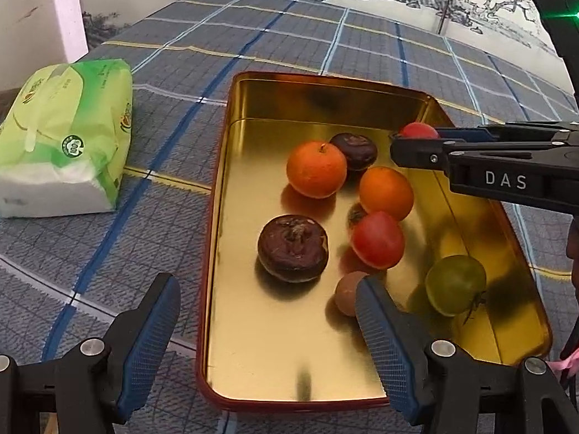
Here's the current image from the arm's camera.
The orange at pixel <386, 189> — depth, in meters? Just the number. 0.210
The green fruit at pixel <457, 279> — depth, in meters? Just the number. 0.165
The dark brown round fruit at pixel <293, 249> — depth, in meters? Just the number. 0.179
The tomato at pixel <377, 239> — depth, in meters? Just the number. 0.187
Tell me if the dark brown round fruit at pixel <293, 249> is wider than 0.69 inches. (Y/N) Y
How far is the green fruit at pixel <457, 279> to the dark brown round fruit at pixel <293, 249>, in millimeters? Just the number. 95
